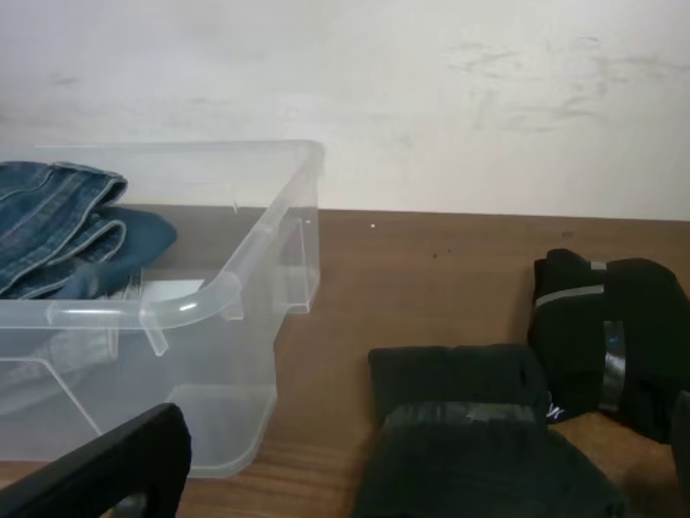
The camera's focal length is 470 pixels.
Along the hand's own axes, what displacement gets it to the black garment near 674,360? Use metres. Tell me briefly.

Shift 0.167 metres right, 0.111 metres down and 0.170 metres forward.

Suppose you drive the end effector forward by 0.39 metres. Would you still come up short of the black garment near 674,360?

No.

